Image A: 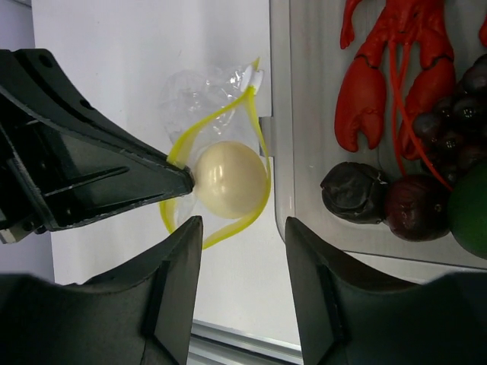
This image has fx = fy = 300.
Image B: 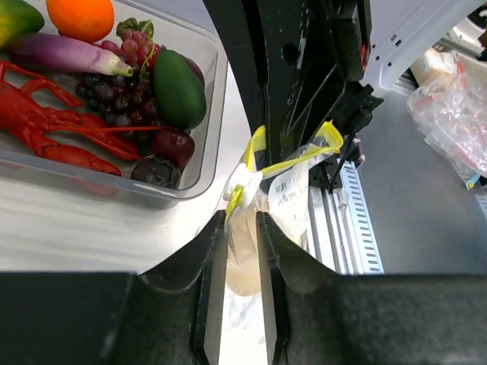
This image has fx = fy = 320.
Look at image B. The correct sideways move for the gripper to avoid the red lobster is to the right.
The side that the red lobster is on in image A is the right.
